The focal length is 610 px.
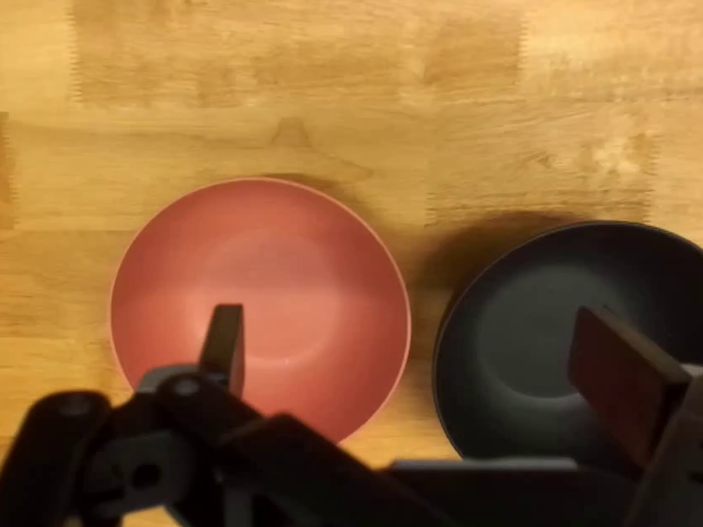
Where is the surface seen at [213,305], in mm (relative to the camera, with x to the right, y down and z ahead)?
(-93, 28, 404)

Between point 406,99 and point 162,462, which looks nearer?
point 162,462

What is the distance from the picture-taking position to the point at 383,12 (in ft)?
1.187

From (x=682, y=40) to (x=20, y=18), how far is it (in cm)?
39.1

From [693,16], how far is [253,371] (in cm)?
34.0

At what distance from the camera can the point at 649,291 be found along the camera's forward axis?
38.7 centimetres

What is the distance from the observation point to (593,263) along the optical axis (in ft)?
1.293

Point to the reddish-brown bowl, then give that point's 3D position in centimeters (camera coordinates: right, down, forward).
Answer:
(290, 291), at (-4.1, 1.8, 40.4)

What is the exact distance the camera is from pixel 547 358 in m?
0.413

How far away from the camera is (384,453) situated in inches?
17.10

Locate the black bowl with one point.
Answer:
(532, 324)

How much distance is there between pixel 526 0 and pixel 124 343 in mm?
307

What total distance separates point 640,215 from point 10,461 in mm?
386

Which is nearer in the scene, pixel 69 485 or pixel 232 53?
pixel 69 485

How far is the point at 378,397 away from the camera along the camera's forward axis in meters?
0.370

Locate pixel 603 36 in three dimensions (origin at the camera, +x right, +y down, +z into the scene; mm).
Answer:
(144, -131, 368)

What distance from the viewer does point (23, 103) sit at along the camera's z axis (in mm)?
370

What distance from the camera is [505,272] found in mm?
393
